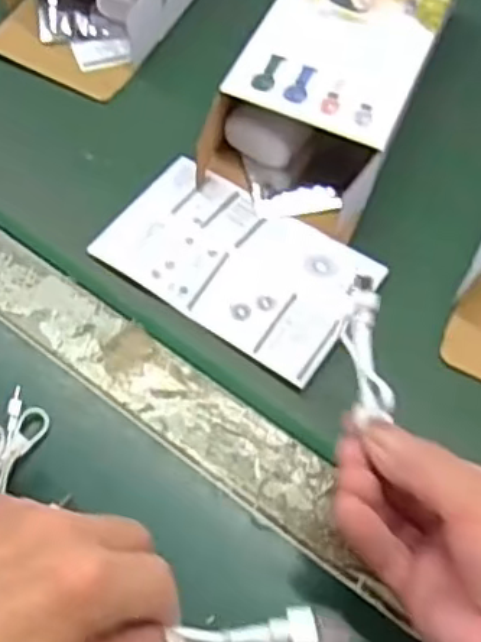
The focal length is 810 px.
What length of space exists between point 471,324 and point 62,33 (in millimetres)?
316

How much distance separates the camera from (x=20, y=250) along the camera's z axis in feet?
1.438

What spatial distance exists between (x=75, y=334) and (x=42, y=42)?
21.6 cm

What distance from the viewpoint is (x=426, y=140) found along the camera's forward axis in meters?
0.521

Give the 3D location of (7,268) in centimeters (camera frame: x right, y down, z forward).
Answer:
(-12.7, -2.9, 43.2)

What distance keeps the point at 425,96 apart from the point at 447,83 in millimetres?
19

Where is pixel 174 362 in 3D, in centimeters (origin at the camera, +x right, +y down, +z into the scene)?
(-3.4, 2.1, 40.9)

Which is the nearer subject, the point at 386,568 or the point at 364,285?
the point at 386,568

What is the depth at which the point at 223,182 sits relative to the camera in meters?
0.471

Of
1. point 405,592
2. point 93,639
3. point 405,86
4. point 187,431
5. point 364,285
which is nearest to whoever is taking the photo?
point 93,639

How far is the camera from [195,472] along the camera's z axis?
1.252 feet

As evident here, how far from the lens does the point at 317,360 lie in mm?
415

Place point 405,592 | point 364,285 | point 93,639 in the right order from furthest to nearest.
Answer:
point 364,285, point 405,592, point 93,639

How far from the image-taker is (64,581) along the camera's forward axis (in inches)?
10.07

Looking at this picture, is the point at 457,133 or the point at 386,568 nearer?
the point at 386,568

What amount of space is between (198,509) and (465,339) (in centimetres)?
16.8

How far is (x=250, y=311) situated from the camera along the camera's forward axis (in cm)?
42.6

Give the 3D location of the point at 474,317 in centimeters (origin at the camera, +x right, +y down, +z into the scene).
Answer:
(12.4, -0.2, 44.1)

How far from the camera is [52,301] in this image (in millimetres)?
423

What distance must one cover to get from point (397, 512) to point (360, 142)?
0.198 meters

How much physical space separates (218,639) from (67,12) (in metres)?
0.400

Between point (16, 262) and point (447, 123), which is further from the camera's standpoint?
point (447, 123)

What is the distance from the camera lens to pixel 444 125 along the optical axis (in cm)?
52.7
